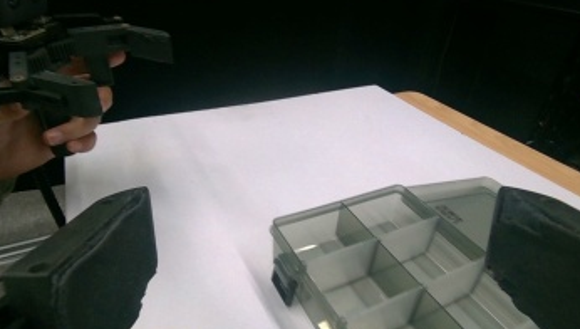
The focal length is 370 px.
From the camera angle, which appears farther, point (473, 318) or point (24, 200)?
point (24, 200)

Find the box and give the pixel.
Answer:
(398,292)

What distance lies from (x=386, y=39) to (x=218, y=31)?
605 mm

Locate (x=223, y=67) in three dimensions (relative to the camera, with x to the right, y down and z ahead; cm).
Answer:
(-19.6, -28.6, 109.2)

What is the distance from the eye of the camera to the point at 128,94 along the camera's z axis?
40.88 inches

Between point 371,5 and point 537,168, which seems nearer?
point 537,168

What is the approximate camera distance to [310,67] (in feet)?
4.03

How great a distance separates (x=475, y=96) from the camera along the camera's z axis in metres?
1.54

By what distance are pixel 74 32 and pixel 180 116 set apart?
0.23 m

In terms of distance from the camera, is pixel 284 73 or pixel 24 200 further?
pixel 24 200

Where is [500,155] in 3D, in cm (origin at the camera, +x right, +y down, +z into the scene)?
(27.4, -1.2, 47.4)

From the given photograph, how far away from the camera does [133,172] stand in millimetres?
397

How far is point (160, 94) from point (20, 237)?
670 mm

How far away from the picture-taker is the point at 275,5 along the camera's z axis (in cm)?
106.3

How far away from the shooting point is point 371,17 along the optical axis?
48.22 inches

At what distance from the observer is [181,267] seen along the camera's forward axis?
28.8 centimetres

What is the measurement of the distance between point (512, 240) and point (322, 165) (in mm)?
349

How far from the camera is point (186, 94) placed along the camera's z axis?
108.7cm
